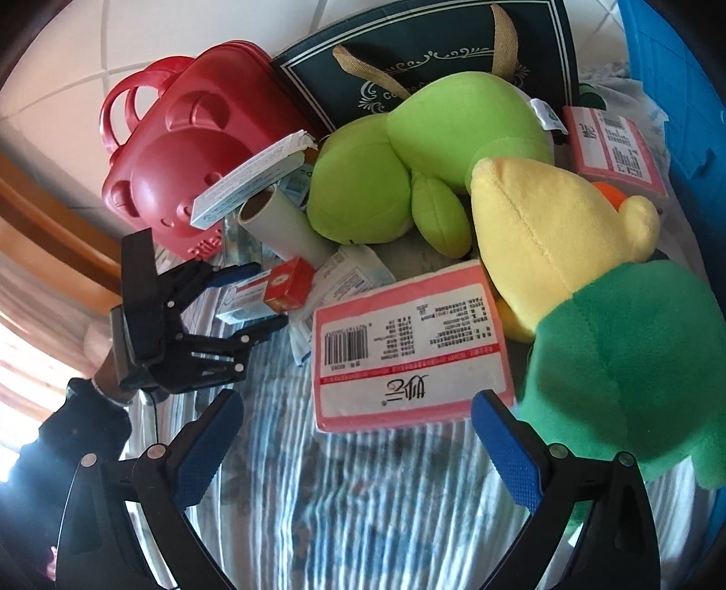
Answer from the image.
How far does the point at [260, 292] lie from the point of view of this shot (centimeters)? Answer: 24.5 cm.
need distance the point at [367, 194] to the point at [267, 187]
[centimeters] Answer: 8.8 cm.
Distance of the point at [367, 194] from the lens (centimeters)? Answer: 18.3 cm.
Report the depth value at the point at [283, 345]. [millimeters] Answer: 260 mm.
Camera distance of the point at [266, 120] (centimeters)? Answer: 21.2 cm.
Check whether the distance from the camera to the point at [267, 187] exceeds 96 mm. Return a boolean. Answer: True
